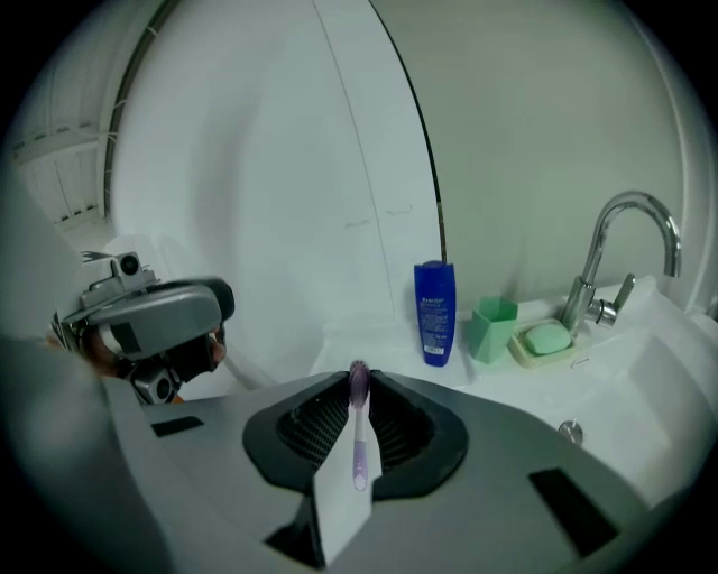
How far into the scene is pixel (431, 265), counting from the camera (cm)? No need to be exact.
21 centimetres
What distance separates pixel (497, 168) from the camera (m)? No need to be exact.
0.27 metres
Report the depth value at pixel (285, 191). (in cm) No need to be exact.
28 centimetres
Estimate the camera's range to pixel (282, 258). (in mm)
355 millimetres
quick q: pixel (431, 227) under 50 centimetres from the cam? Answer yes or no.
yes
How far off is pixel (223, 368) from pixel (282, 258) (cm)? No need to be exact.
80 centimetres
